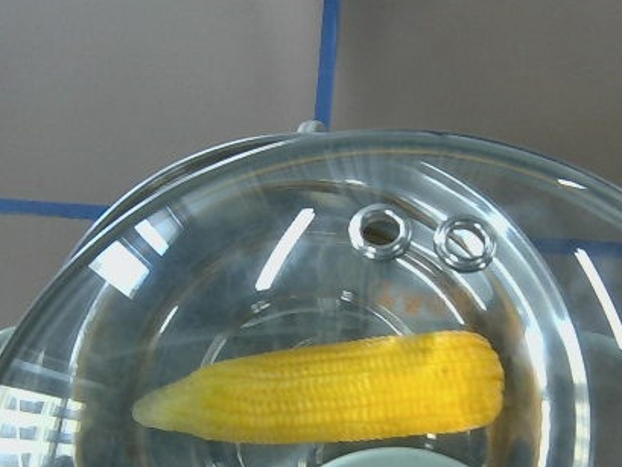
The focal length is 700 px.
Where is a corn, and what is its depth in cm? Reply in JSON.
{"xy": [432, 382], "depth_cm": 26.1}
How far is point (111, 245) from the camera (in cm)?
21.8
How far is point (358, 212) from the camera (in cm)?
23.0
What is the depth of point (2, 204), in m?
0.45
